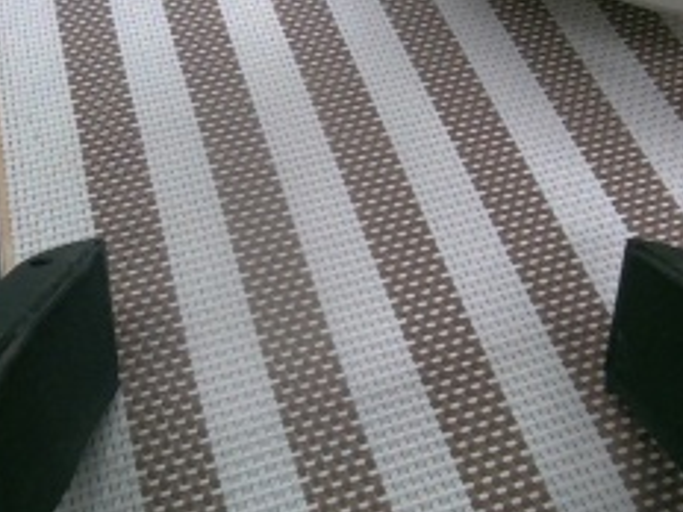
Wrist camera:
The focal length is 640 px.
> Determine whether pixel (172, 86) or pixel (119, 342) is closer to the camera.
pixel (119, 342)
> Check whether the distance from the camera to pixel (525, 133) exceeds 5.2 centimetres. Write 1 for yes and 0 for no.
1
> please estimate depth for pixel (504, 45)
Give it in centimetres.
13.6 centimetres
> How far does pixel (116, 128) lie from the point of view of this shot (centimetres)?
12.2 centimetres
> Pixel (119, 342) from pixel (525, 133), distance (centimetres)?
8.5 centimetres
> Distance of pixel (354, 478) from camera < 20 centimetres? Write 1 for yes and 0 for no.
1
